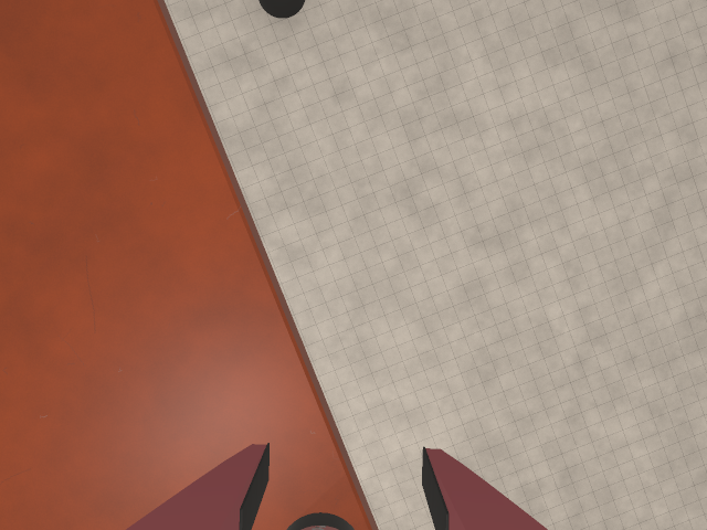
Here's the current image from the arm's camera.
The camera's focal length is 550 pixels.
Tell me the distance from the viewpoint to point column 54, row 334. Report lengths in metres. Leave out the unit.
0.33
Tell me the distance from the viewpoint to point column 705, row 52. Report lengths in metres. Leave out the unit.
1.06
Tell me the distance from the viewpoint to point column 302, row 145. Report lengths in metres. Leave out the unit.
1.06
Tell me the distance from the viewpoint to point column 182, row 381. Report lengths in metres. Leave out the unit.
0.34
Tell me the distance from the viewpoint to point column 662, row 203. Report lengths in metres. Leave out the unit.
1.08
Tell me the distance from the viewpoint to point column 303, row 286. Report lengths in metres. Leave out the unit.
1.08
